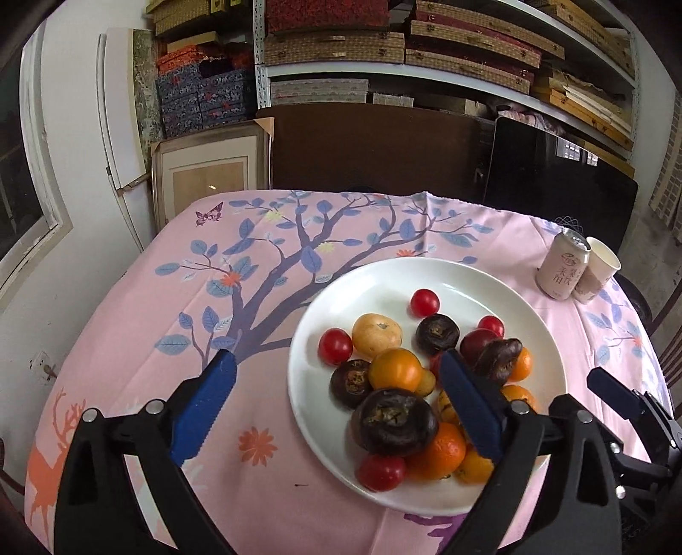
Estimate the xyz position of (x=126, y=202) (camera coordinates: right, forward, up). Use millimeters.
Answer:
(-1009, 914, 379)

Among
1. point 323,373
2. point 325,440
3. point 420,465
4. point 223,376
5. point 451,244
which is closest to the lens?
point 223,376

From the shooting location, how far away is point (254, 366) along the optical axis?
0.22m

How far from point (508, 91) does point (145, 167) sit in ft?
5.53

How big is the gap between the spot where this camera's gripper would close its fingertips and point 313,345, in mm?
92

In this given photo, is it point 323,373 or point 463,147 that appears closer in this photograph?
point 323,373

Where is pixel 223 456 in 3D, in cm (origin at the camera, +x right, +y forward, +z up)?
(-9.0, 15.9, -13.7)

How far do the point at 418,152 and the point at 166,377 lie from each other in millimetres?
1016

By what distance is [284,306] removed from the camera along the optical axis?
0.28 meters

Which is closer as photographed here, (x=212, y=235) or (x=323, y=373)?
(x=323, y=373)

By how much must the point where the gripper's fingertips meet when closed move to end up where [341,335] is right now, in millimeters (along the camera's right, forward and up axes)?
(3, 81, -9)

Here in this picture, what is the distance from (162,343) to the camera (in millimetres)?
232

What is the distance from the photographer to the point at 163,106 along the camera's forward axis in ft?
2.92

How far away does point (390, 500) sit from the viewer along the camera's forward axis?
4.50 inches

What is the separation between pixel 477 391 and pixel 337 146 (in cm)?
101.0

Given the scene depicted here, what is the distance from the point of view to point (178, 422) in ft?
0.20

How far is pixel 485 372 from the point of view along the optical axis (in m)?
0.17

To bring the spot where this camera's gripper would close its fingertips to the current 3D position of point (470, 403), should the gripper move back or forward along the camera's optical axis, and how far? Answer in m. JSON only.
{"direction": "back", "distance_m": 0.050}

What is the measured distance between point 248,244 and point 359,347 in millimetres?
237

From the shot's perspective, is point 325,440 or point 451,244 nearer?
point 325,440

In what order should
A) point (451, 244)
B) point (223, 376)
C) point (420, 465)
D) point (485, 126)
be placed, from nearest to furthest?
point (223, 376)
point (420, 465)
point (451, 244)
point (485, 126)

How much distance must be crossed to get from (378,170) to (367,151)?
86 millimetres

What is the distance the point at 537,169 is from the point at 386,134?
0.61 metres

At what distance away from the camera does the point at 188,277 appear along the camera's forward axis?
0.31 m

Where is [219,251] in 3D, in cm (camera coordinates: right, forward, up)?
(-17.2, 35.6, 4.4)

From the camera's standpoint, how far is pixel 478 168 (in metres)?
0.87

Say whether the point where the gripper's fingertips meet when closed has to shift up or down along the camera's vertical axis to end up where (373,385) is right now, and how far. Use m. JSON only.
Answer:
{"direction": "down", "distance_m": 0.037}
